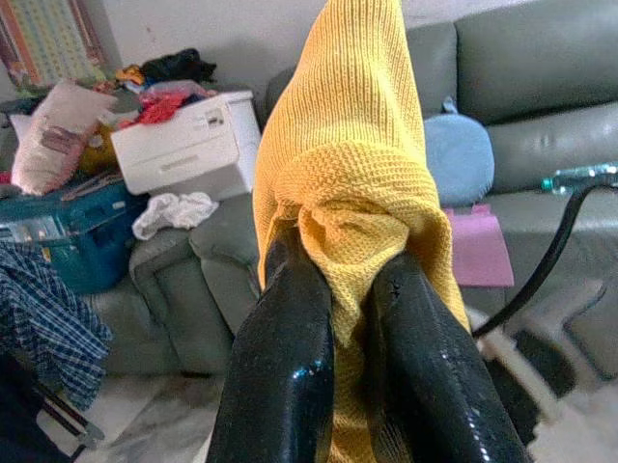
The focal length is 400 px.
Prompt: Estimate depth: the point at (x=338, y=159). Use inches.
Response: About 3.1 in

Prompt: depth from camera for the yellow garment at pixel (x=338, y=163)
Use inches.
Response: About 3.1 in

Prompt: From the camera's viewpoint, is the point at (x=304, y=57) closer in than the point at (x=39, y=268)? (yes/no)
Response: Yes

